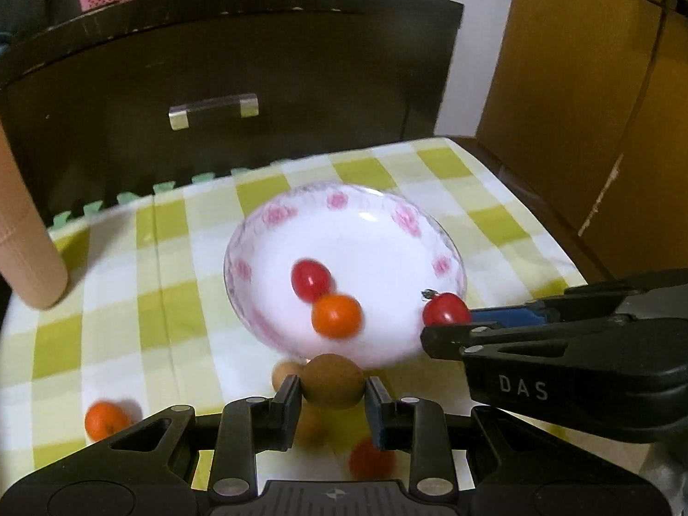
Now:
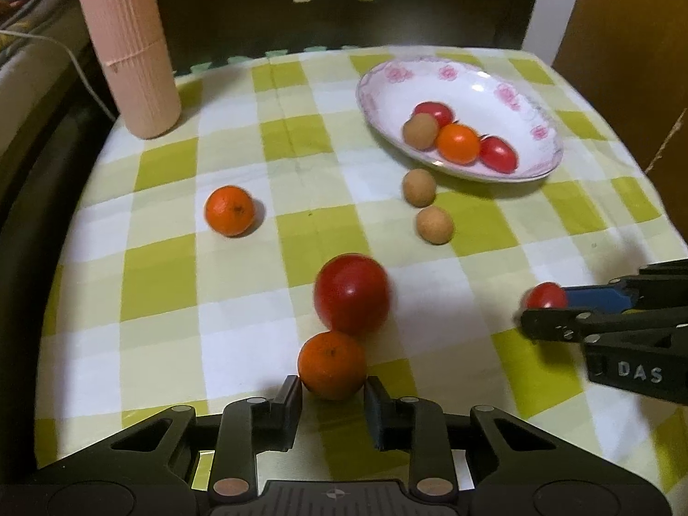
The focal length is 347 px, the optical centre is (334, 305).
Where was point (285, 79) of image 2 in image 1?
[166, 230]
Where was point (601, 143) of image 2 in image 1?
[523, 244]
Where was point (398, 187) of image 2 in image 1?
[272, 376]
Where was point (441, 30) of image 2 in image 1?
[339, 133]
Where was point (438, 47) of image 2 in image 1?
[336, 155]
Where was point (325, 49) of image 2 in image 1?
[212, 177]
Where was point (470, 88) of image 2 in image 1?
[362, 217]
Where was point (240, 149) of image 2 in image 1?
[118, 334]
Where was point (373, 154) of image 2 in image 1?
[247, 333]
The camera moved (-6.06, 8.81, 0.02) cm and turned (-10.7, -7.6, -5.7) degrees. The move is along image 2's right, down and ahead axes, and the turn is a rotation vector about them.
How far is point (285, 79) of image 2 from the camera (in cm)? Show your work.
In image 1: (166, 230)
Lens distortion: too large to triangulate
Estimated depth ≈ 29.9 cm
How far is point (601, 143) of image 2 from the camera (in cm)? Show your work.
In image 1: (523, 244)
Lens distortion: too large to triangulate
Estimated depth ≈ 27.7 cm
